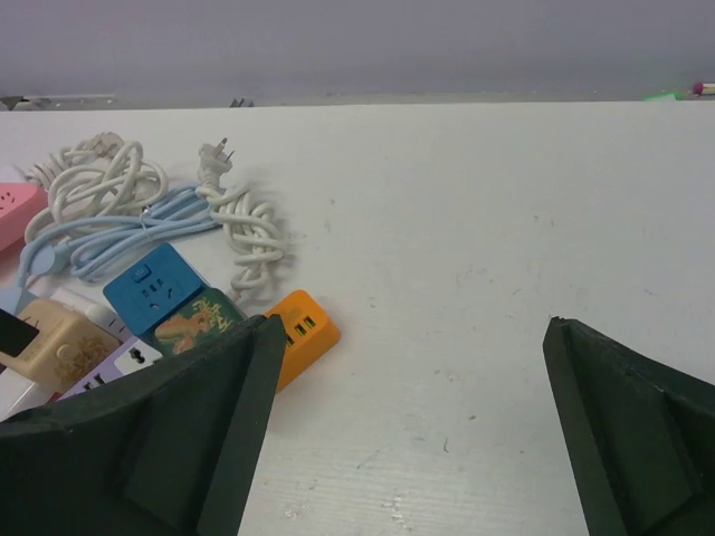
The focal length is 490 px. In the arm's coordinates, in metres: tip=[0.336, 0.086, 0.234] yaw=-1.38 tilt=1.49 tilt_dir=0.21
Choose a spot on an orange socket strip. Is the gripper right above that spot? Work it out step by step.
Orange socket strip: pixel (313, 334)
Where the gripper would land: (474, 483)
Gap right in the picture ≈ -0.119 m
Gap up in the picture ≈ 0.110 m
Picture right, in the arm's axes = (cos(yaw), sin(yaw)) = (cos(-1.38), sin(-1.38)) = (0.190, -0.982)
Picture up, in the arm's axes = (-sin(yaw), cos(yaw)) = (0.982, 0.190)
Move = gap right · picture right + gap up · picture up = -0.119 · (0.190, -0.982) + 0.110 · (0.982, 0.190) = (0.085, 0.138) m
Target = tip + move = (0.336, 0.086) + (0.085, 0.138) = (0.421, 0.224) m
Length of the move = √(0.085² + 0.138²) = 0.162 m
Lined up (within 0.02 m)? 0.162 ≥ 0.02, so no
